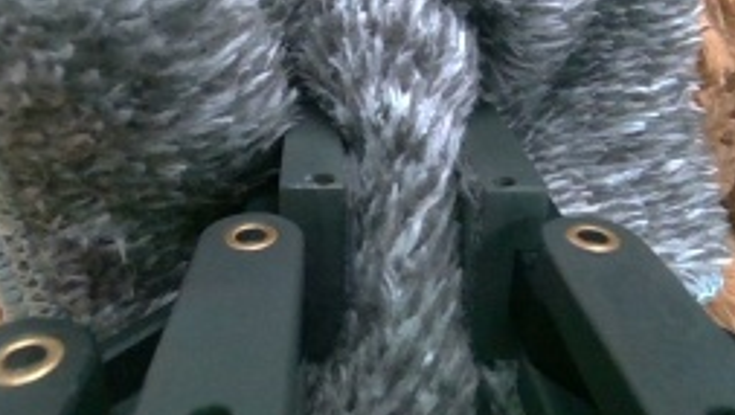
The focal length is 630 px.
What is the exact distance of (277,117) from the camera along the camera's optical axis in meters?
0.09

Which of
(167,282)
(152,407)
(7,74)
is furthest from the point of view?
(167,282)

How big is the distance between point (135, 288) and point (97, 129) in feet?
0.09

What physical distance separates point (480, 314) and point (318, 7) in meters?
0.05

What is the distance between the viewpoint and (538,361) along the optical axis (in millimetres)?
78

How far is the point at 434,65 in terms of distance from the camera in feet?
0.29

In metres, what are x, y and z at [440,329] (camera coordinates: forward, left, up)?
(0.083, -0.009, -0.015)

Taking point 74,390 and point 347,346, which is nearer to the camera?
point 74,390

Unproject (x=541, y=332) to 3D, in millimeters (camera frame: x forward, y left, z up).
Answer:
(77, -21, -15)

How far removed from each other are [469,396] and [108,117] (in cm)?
6.1

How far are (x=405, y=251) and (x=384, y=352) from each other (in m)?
0.01

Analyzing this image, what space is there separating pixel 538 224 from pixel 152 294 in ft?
0.19

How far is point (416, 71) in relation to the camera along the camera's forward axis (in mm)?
90

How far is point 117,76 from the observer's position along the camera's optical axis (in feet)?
0.27

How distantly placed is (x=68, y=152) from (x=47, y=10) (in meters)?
0.02

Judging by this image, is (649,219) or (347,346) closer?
(347,346)

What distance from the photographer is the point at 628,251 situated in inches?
2.95

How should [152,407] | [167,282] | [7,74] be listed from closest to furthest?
[152,407] → [7,74] → [167,282]

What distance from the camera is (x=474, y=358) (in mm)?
87

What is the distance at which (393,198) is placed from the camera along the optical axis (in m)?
0.09

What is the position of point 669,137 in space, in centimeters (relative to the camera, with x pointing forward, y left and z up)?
(11.5, -5.4, 1.3)

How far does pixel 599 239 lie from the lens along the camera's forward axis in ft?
0.26
